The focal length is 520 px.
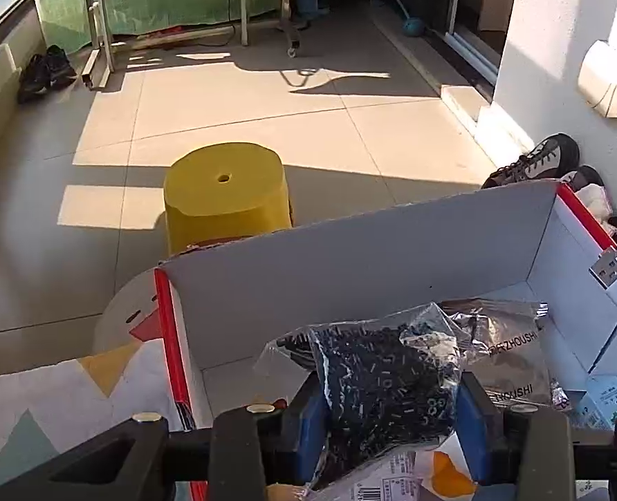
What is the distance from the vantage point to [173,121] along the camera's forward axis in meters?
1.38

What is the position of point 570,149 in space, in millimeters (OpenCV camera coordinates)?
(485, -194, 868)

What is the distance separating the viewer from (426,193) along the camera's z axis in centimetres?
111.6

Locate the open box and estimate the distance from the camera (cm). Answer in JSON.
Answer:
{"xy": [369, 249], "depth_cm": 32.5}

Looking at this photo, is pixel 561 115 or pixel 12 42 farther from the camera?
pixel 12 42

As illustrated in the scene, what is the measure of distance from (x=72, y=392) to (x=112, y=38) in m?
1.80

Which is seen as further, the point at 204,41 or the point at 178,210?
the point at 204,41

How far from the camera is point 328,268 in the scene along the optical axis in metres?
0.33

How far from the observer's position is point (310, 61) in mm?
1610

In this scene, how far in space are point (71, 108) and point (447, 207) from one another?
151.2 centimetres

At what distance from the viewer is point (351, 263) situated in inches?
12.95

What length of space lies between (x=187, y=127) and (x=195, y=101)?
0.480 ft

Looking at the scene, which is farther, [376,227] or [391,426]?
[376,227]

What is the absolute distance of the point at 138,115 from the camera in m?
1.42

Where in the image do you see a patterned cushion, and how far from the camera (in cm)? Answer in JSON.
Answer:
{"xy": [37, 421], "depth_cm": 33.0}

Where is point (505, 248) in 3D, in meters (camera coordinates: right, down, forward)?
(0.144, -0.002, 0.360)

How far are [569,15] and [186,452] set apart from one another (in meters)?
0.99

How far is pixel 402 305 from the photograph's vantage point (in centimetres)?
37.2

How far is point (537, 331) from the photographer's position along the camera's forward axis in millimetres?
327
